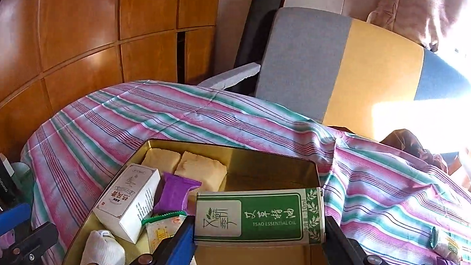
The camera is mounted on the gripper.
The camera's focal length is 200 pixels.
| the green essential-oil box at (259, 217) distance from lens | 10.5 cm |
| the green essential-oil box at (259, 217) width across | 2.8 cm |
